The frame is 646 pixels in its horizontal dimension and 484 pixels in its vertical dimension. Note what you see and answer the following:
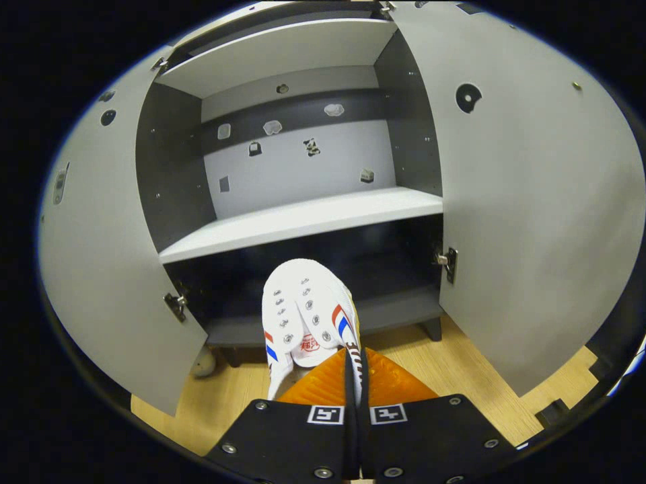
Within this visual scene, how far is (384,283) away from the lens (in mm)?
421

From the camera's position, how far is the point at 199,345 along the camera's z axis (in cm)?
31.2

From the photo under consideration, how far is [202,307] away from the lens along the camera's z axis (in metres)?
0.382

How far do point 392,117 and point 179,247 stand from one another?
20.89 inches

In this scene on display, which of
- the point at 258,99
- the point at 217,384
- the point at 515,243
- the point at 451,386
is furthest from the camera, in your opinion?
the point at 258,99

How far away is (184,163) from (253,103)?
0.790 feet

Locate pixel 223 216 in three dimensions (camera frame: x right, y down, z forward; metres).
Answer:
(-0.271, -0.077, 0.537)

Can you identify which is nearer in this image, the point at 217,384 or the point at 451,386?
the point at 451,386

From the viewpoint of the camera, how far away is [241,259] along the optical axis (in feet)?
1.818

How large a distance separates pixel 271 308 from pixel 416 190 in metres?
0.373

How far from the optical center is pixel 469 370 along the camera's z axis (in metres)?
0.263

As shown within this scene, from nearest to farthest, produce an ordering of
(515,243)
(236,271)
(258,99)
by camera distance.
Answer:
(515,243)
(258,99)
(236,271)

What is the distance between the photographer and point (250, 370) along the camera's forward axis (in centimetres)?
38.4

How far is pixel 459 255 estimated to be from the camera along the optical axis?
247 millimetres

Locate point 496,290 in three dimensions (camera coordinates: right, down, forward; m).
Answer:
(0.189, 0.061, 0.175)

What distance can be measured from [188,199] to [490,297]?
0.582m

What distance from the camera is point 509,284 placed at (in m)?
0.151

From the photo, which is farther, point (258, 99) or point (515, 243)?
point (258, 99)

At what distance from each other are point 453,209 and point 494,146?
12.3 cm

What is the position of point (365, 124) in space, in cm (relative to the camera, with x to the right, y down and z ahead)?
(9.3, -33.6, 45.6)

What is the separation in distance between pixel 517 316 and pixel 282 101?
647 mm

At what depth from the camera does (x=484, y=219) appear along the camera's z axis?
182 millimetres

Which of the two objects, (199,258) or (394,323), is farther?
(199,258)
